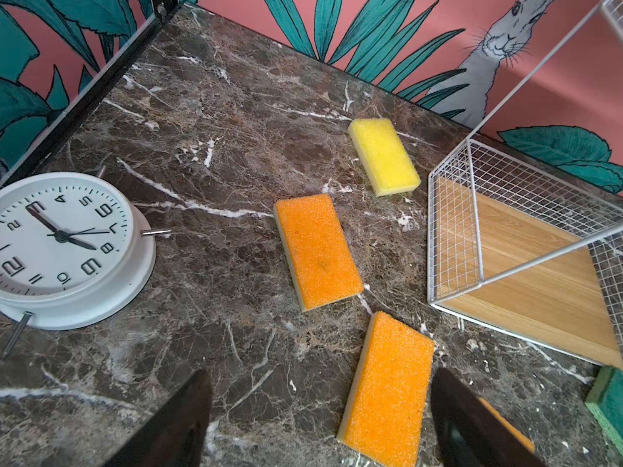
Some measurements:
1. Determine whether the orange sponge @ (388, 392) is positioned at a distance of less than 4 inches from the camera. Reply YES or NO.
NO
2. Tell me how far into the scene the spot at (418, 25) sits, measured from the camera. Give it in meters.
Around 0.434 meters.
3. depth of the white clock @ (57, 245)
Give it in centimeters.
Approximately 21.9 centimeters.
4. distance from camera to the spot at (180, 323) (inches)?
Its depth is about 10.2 inches.
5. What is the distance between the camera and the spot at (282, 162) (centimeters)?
I'd estimate 36.5 centimeters.
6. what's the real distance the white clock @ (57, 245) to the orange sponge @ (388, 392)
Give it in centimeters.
Approximately 29.9 centimeters.
